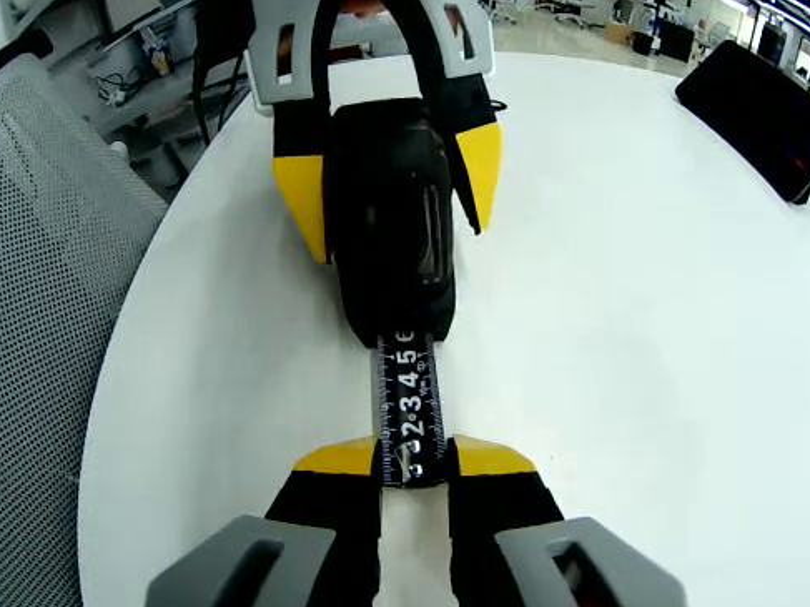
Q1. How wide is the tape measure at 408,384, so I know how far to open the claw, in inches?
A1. roughly 0.9 in

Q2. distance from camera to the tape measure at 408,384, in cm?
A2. It's roughly 13.0 cm from the lens.

